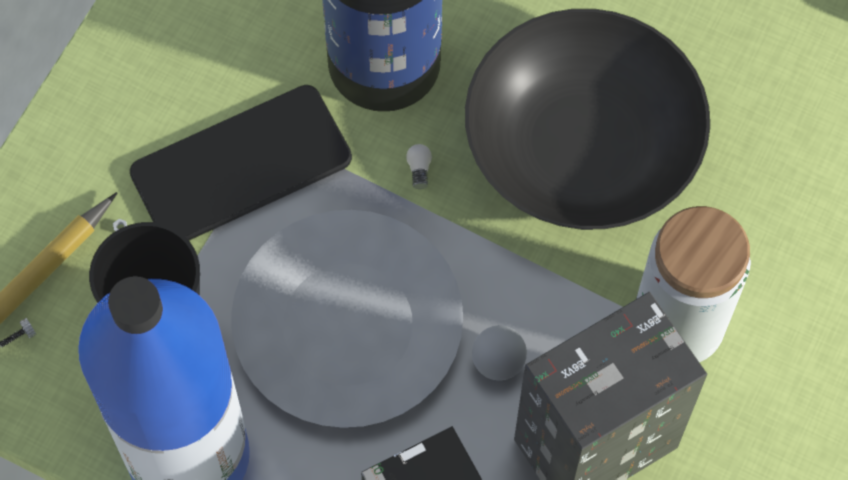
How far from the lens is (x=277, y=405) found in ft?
4.868

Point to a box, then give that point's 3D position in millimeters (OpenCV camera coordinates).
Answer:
[609, 397], at (119, 101, 1332)

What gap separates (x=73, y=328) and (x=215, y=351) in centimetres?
28.9

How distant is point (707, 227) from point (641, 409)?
144 millimetres

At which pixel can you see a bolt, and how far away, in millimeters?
[21,332], 1516 millimeters

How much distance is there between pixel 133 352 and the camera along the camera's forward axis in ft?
4.024

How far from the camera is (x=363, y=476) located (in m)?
1.325

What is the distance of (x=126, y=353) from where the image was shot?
122.9cm

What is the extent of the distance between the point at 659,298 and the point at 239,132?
36.3cm

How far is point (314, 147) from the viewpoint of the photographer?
5.164 feet

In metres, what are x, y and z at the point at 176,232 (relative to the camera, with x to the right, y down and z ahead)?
(-0.172, -0.005, 1.439)

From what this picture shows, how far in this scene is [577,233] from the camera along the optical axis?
1.557 meters

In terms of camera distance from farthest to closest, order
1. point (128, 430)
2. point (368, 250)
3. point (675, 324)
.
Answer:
point (368, 250) → point (675, 324) → point (128, 430)

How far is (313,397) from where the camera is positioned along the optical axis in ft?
4.904

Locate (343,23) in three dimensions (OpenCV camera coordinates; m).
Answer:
(-0.058, -0.155, 1.483)

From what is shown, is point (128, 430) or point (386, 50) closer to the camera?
point (128, 430)

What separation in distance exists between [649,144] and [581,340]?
280 mm

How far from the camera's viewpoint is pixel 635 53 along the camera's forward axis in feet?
5.204
